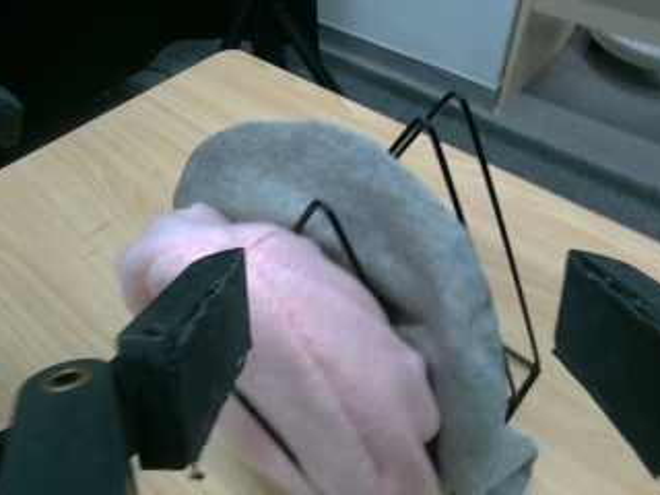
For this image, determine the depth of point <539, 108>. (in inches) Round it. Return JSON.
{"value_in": 56}
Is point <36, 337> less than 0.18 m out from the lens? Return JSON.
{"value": false}
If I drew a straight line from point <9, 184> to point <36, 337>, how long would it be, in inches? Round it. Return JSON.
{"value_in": 7}
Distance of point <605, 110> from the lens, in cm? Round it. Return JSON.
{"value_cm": 138}
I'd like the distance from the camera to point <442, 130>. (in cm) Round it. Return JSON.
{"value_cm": 138}
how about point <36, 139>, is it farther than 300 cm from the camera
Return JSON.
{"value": false}
